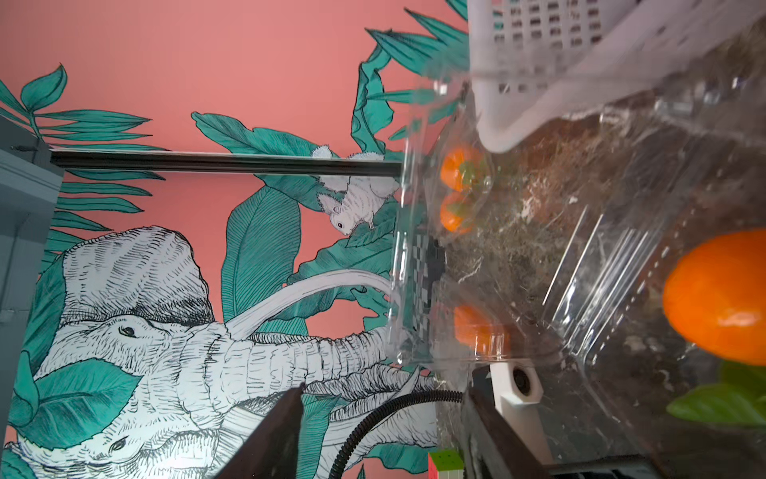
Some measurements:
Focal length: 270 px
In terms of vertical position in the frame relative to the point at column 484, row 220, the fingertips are further down.
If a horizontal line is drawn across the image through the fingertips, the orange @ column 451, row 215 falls above it.
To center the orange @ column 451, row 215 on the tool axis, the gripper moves 10 cm right and 5 cm down.
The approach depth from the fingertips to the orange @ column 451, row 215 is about 32 cm.
